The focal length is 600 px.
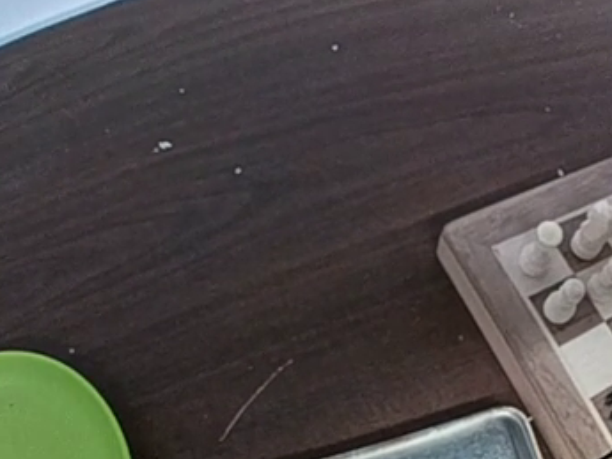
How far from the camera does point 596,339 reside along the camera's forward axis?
0.880ft

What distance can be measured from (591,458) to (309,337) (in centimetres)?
15.4

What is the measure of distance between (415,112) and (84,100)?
0.762ft

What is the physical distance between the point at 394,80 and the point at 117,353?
248mm

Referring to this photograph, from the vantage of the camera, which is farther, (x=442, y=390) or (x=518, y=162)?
(x=518, y=162)

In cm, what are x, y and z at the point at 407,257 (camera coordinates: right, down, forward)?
(5.6, 1.6, 32.7)

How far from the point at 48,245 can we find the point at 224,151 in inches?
4.87

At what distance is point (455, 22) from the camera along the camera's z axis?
1.397 ft

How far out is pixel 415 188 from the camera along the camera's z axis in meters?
0.349

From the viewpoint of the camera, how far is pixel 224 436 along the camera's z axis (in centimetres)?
28.2

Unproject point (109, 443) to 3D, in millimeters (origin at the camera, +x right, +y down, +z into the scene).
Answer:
(-98, 103, 270)

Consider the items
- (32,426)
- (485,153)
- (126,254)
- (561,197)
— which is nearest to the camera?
(32,426)

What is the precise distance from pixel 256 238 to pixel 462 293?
0.118m

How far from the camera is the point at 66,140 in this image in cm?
38.7

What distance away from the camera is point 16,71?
1.410ft

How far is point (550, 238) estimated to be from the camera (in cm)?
26.5

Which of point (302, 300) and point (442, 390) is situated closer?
point (442, 390)

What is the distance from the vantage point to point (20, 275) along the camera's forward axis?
0.336m

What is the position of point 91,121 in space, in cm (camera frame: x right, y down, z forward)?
(-14.9, -7.6, 39.4)

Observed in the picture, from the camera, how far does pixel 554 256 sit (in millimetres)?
294

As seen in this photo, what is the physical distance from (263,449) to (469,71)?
0.283 meters

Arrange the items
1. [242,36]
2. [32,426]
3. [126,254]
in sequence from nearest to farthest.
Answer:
[32,426], [126,254], [242,36]

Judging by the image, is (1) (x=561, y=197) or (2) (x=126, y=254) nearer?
(1) (x=561, y=197)
